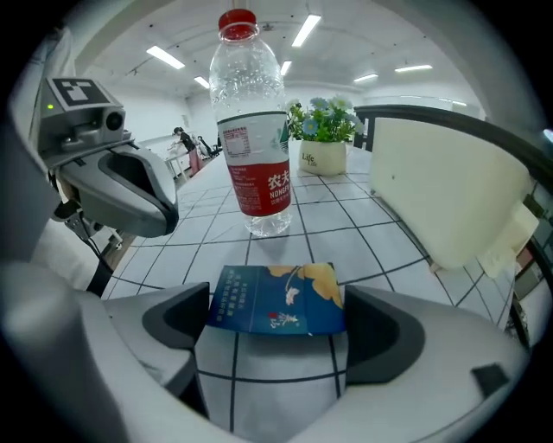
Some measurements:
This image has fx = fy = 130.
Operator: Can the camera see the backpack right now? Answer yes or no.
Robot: no
Operator: Can you tell me which is farther away, pixel (225, 131) or pixel (368, 176)?
Robot: pixel (368, 176)
Operator: Would you say pixel (265, 256) or the blue packet is farther from the camera?
Robot: pixel (265, 256)
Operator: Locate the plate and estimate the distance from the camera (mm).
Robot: no plate in this image
